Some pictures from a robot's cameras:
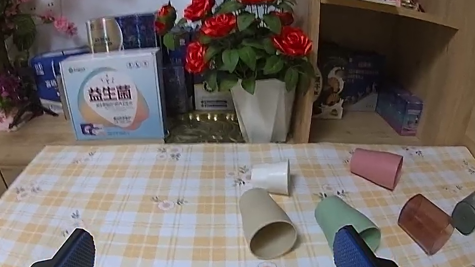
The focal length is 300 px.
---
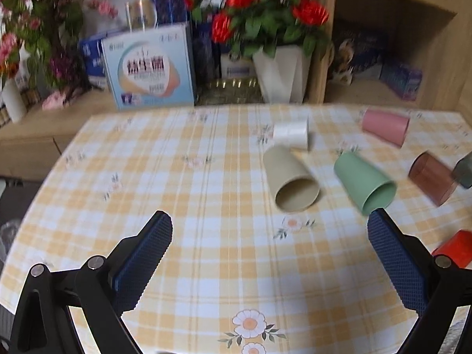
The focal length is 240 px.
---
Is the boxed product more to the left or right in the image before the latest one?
left

